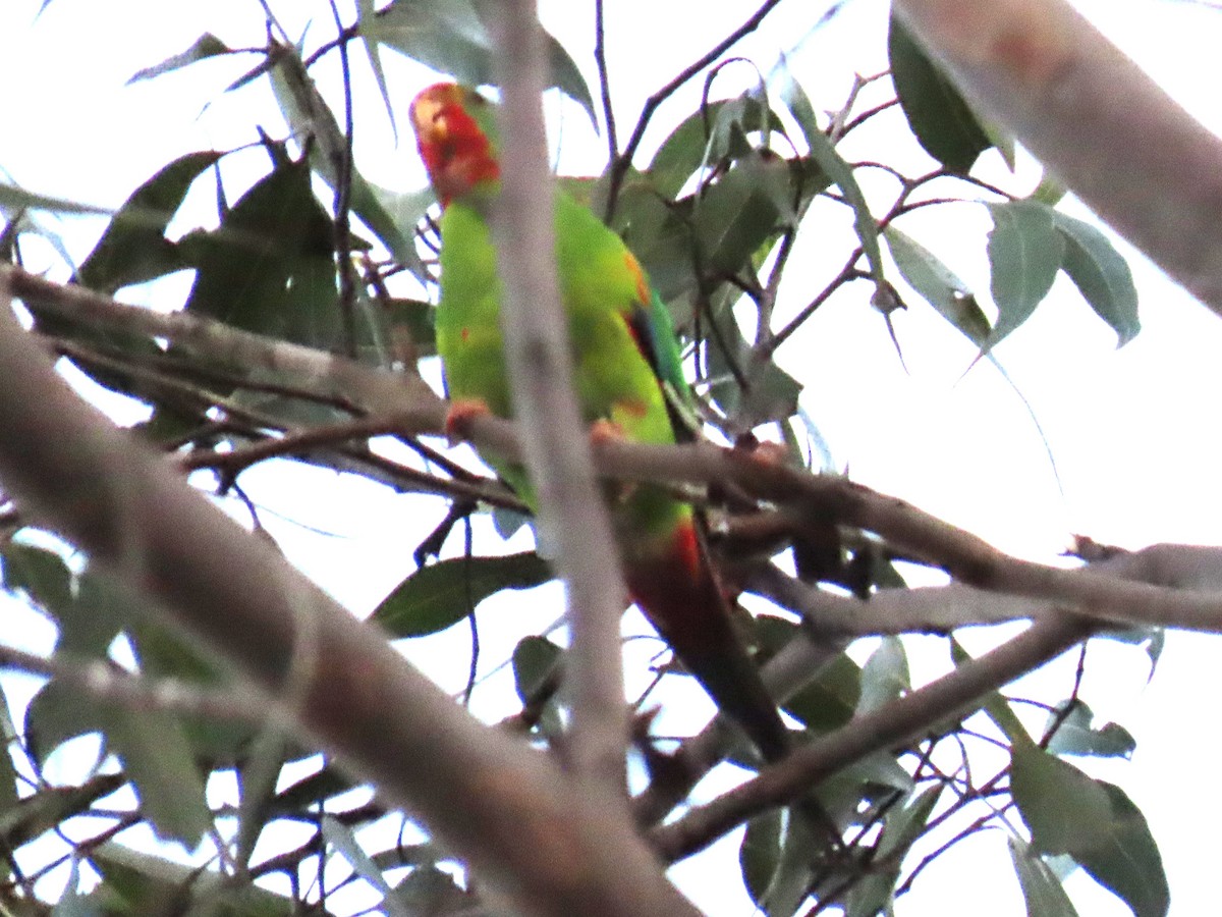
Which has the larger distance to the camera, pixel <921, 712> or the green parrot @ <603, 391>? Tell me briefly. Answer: It's the green parrot @ <603, 391>.
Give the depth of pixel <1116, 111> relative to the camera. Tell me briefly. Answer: Close to 488 mm.
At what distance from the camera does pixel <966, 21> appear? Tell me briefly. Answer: It's 494 mm away.
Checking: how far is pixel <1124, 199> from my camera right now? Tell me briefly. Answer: I'd say 490 mm.
